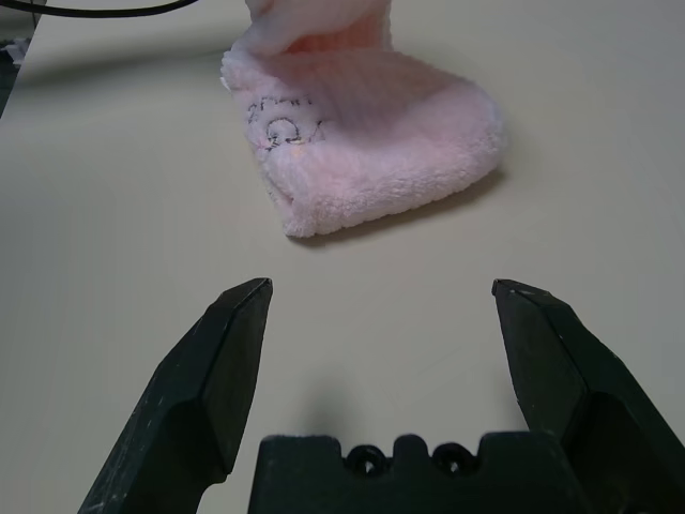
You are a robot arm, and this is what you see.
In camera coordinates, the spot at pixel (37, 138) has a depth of 0.270 m.
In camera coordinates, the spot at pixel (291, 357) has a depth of 0.172 m.
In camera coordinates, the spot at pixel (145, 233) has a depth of 0.216 m.
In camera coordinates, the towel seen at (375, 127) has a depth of 0.236 m.
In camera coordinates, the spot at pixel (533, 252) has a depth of 0.208 m.
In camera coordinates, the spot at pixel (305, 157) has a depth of 0.220 m.
